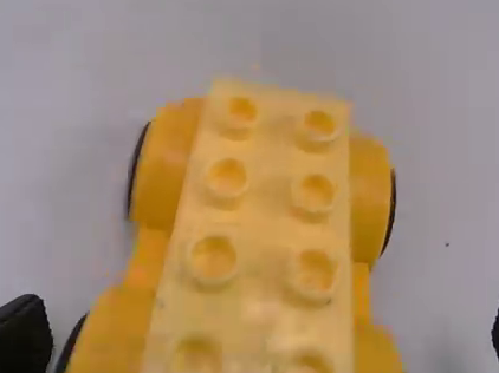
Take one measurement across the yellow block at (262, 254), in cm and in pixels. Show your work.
Actual span: about 3.2 cm
Edges: (168, 254), (349, 254)
Apparent span = 349 - 168 = 181 px
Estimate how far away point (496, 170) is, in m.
0.152
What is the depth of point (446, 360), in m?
0.112
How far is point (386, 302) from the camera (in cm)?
11.9
